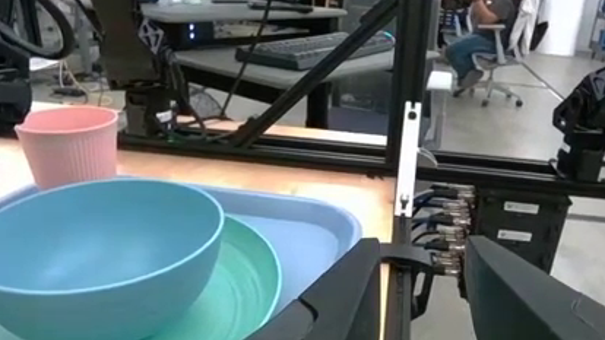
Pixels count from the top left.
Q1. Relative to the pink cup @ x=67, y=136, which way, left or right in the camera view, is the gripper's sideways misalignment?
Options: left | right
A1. right

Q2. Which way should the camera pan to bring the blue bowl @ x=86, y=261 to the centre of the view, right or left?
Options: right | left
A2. left

